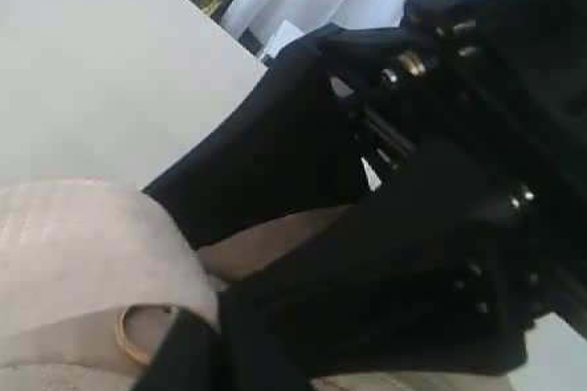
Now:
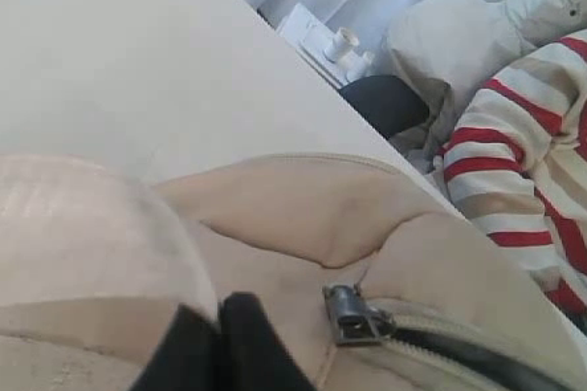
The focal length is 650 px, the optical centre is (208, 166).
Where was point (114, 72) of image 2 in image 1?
[97, 106]
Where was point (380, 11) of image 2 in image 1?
[370, 19]
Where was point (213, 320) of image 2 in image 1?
on the gripper
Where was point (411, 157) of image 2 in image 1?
hidden
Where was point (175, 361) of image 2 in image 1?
on the gripper
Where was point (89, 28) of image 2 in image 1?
[71, 66]
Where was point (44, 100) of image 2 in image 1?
[29, 140]
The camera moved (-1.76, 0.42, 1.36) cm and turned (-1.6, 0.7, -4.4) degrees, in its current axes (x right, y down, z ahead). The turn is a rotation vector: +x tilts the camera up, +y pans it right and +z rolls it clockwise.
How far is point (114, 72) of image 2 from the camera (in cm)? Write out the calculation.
Same point in image 1: (97, 106)
Lens distortion: small
Corrected for the turn = (97, 106) rotated by (1.6, -0.7, 4.4) degrees = (94, 79)
Disparity in x = 94 − 114 = -20 px
Pixels from centre = 94 − 208 = -114 px
Depth = (focal length × move right − pixels from centre × move ahead) / disparity = (650 × (-1.76) − (-114) × 1.36) / (-20) = (-1144 − (-155.04)) / (-20) = -988.96 / (-20) = 49.4 cm
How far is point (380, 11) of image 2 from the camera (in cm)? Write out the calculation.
Same point in image 1: (370, 19)
Lens distortion: small
Corrected for the turn = (370, 19) rotated by (1.6, -0.7, 4.4) degrees = (374, 13)
Disparity in x = 374 − 380 = -6 px, too small to triangulate
Depth by eye ≈ 195.2 cm
